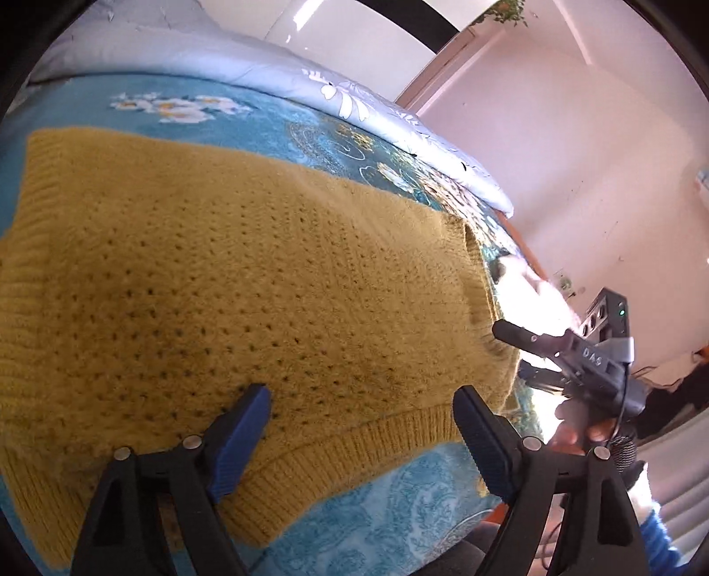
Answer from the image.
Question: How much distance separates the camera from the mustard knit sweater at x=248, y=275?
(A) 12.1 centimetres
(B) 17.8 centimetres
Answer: A

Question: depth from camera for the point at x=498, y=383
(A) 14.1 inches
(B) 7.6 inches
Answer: B

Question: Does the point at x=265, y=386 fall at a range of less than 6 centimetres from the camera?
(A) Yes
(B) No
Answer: B

